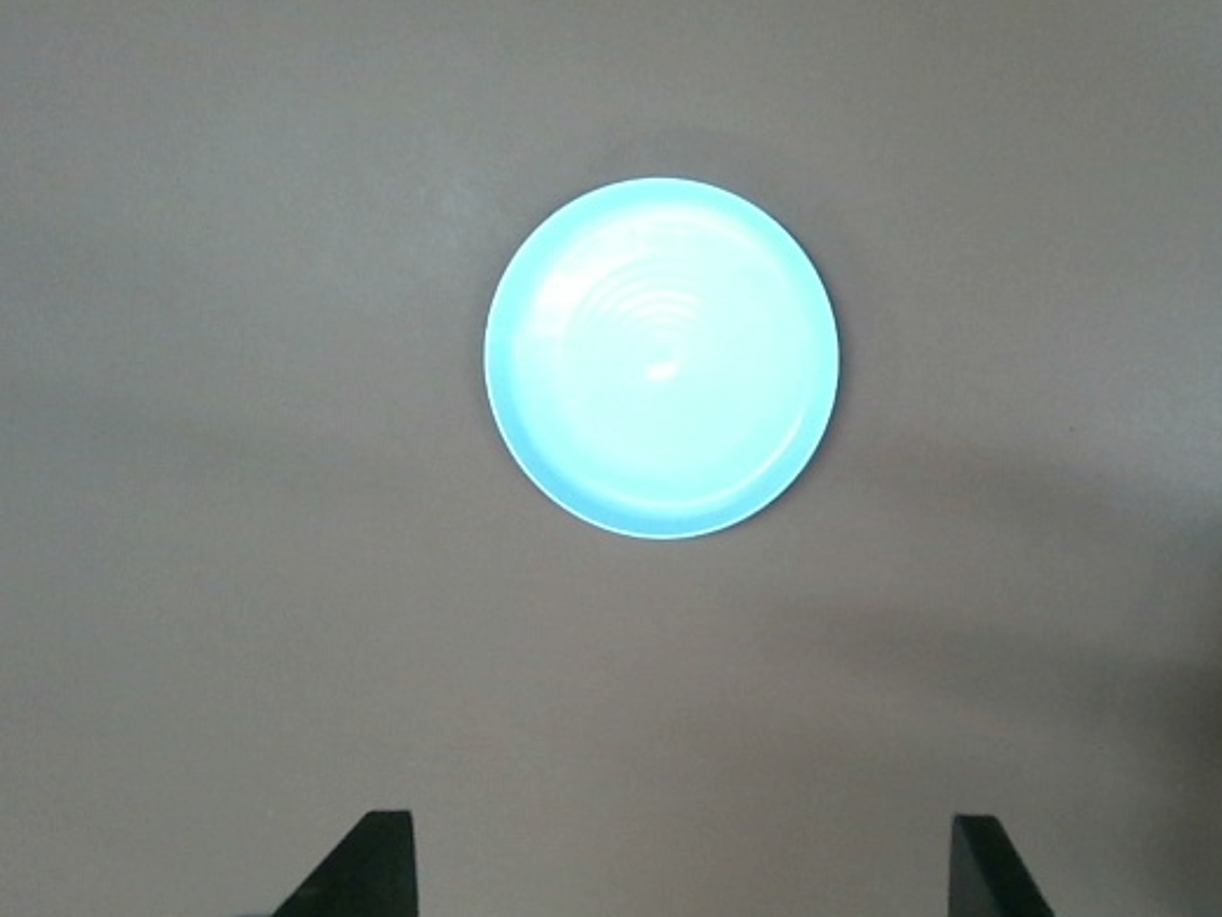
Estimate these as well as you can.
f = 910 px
need width of the blue plate Answer: 18.5 cm
Give me the range from the camera to the blue plate. Answer: 48.4 cm
